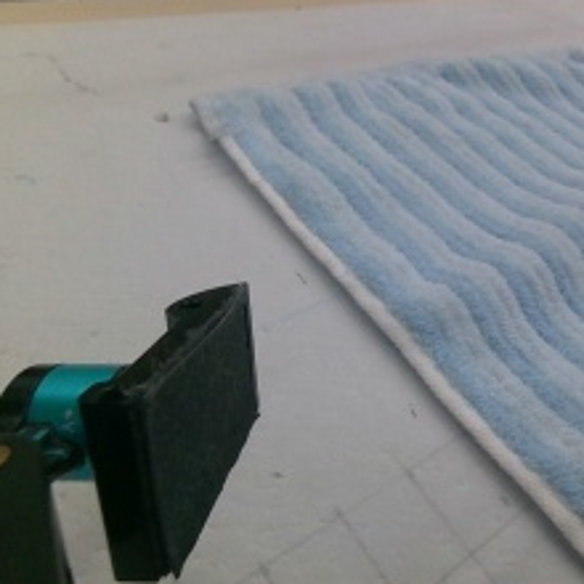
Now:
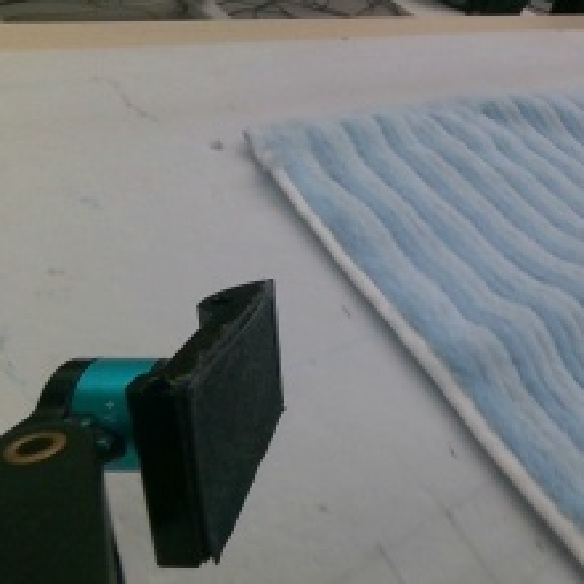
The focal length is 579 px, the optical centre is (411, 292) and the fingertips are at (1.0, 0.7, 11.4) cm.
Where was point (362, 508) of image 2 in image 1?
[318, 472]
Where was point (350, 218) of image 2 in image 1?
[303, 183]
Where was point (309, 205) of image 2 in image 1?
[260, 173]
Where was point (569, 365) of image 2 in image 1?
[532, 319]
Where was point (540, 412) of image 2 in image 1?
[502, 368]
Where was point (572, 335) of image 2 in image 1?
[534, 290]
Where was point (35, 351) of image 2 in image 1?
out of view
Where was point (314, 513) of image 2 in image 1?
[268, 480]
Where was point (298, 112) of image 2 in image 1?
[248, 81]
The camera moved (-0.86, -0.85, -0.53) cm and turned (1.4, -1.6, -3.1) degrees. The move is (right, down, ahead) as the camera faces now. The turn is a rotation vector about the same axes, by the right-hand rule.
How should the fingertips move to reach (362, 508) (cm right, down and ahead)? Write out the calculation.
Match in image 1: (318, 472)
Lens distortion: small
Without the rotation = (318, 472) rotated by (-1.4, 1.6, 3.1) degrees = (324, 482)
Shift in x = 324 - 362 = -38 px
Pixels from centre = 324 - 411 = -87 px
Depth = (focal length * move right - pixels from centre * move ahead) / shift = (579 * (-0.86) - (-87) * (-0.53)) / (-38) = (-497.94 - 46.11) / (-38) = -544.05 / (-38) = 14.3 cm
Right of the camera = (x - centre x) * depth / focal length = (362 - 411) * 14.3 / 579 = -1.2 cm
Down from the camera = (y - centre y) * depth / focal length = (508 - 292) * 14.3 / 579 = 5.3 cm
Offset = (right, down, depth) - fingertips = (-1.2, 5.3, 14.3) - (1.0, 0.7, 11.4) = (-2.2, 4.6, 2.9) cm
Between the fingers? no
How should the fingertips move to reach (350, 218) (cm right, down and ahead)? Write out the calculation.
Match in image 1: (303, 183)
Lens distortion: small
Without the rotation = (303, 183) rotated by (-1.4, 1.6, 3.1) degrees = (326, 193)
Shift in y = 193 - 218 = -25 px
Pixels from centre = 193 - 292 = -99 px
Depth = (focal length * move down - pixels from centre * move ahead) / shift = (579 * (-0.85) - (-99) * (-0.53)) / (-25) = (-492.15 - 52.47) / (-25) = -544.62 / (-25) = 21.8 cm
Right of the camera = (x - centre x) * depth / focal length = (350 - 411) * 21.8 / 579 = -2.3 cm
Down from the camera = (y - centre y) * depth / focal length = (218 - 292) * 21.8 / 579 = -2.8 cm
Offset = (right, down, depth) - fingertips = (-2.3, -2.8, 21.8) - (1.0, 0.7, 11.4) = (-3.3, -3.5, 10.4) cm
Between the fingers? no
